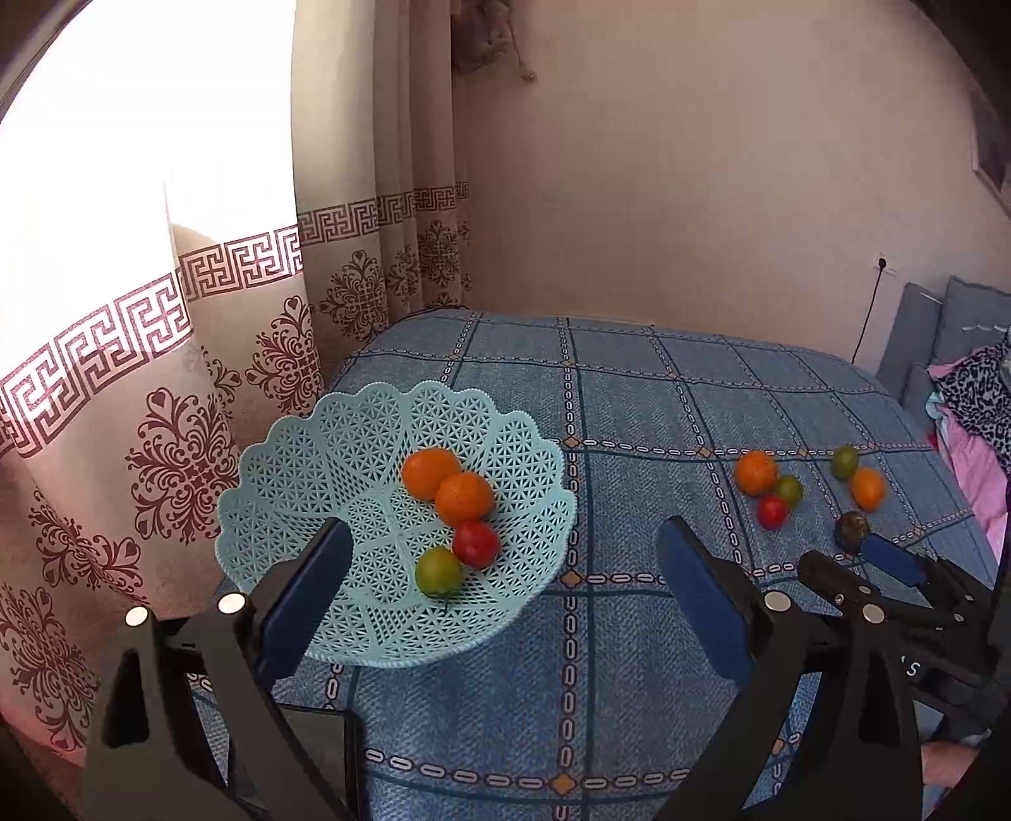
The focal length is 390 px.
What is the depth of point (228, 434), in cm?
25.5
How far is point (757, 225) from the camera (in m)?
0.900
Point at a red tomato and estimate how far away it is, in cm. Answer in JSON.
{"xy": [476, 543], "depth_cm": 21.5}
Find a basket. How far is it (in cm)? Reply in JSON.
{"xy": [303, 467], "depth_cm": 25.8}
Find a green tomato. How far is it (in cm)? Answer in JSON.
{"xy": [438, 571], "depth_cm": 20.0}
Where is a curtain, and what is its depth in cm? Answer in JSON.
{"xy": [189, 391], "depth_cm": 20.7}
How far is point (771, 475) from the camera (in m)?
0.262
